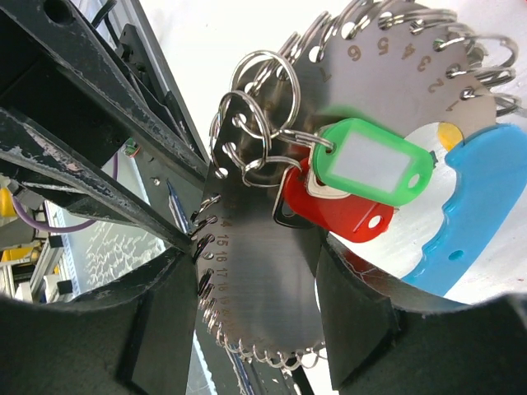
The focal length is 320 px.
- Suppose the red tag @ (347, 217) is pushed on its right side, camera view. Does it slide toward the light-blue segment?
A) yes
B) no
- B
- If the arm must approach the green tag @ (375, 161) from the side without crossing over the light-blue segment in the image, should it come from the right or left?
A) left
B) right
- A
